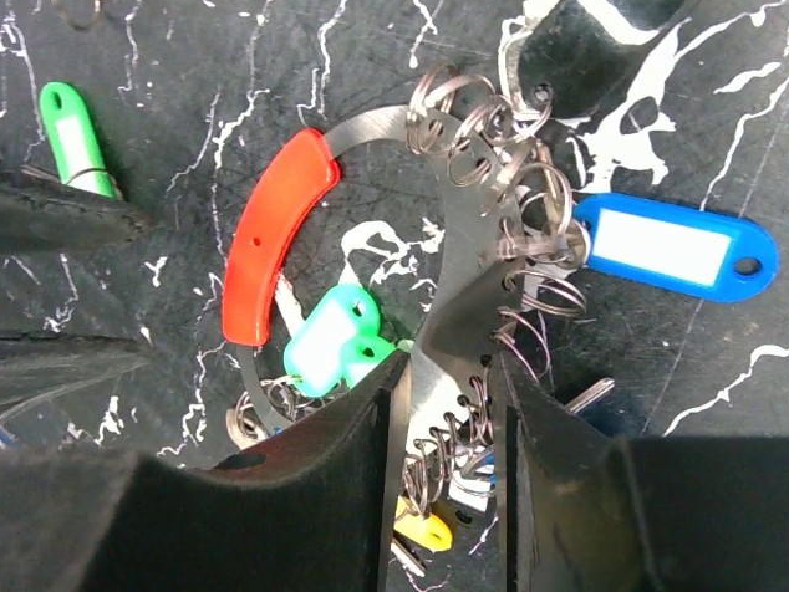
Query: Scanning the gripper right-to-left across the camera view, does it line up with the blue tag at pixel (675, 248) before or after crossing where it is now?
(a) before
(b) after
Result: (a)
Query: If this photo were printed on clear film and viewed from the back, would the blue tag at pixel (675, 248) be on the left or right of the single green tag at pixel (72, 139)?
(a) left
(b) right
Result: (a)
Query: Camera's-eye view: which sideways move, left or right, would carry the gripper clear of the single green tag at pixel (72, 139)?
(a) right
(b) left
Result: (a)
